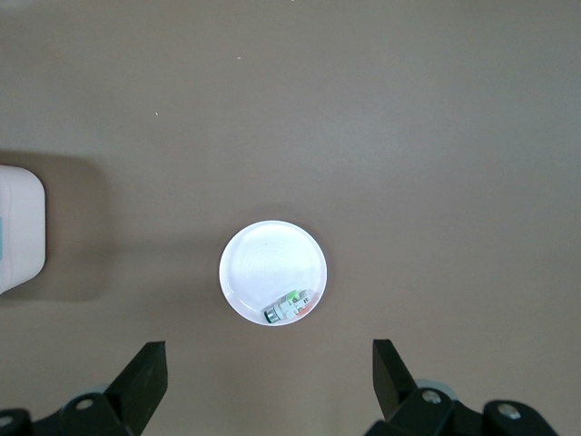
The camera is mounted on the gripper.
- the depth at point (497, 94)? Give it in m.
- About 0.580 m
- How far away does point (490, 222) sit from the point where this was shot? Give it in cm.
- About 60.4 cm
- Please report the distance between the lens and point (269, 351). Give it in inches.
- About 24.9 in
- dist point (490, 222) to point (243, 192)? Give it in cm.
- About 42.9 cm
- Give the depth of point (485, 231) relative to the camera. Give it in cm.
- About 60.6 cm
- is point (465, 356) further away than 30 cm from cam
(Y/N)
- Y
